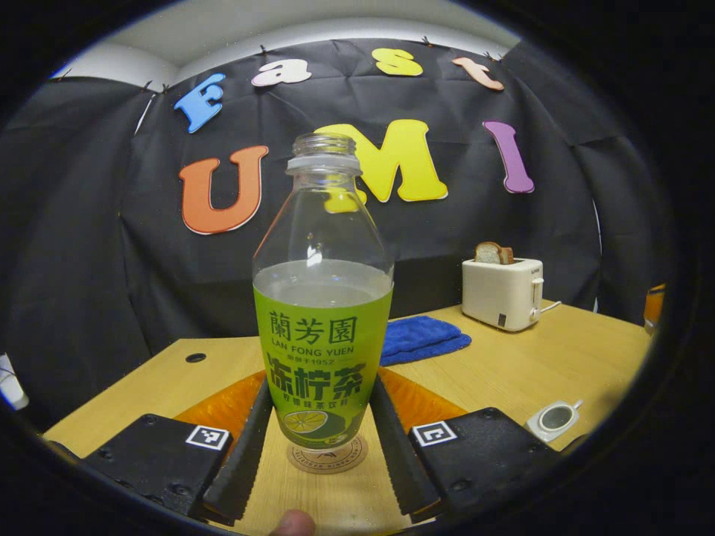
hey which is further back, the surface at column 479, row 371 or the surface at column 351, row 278 The surface at column 479, row 371.
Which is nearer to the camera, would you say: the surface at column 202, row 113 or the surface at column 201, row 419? The surface at column 201, row 419.
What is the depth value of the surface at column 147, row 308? ~530mm.
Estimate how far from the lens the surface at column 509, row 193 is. ~606mm.
